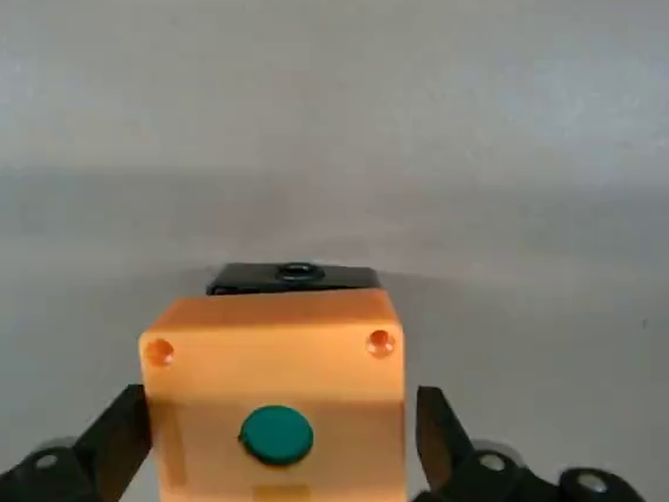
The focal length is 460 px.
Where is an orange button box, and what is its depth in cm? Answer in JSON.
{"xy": [275, 409], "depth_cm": 13.1}
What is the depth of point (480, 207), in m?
0.200
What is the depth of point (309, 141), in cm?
19.6
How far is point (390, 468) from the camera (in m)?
0.134
